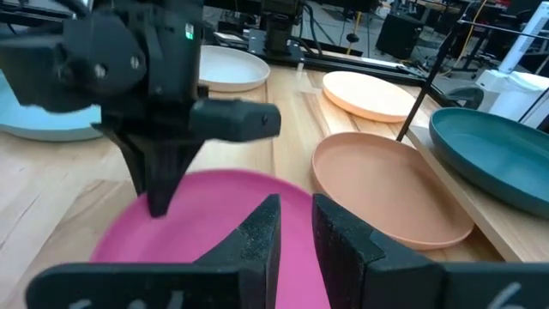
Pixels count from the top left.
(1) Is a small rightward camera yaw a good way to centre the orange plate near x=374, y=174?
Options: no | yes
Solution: yes
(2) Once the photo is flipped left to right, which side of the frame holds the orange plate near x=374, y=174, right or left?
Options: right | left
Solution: left
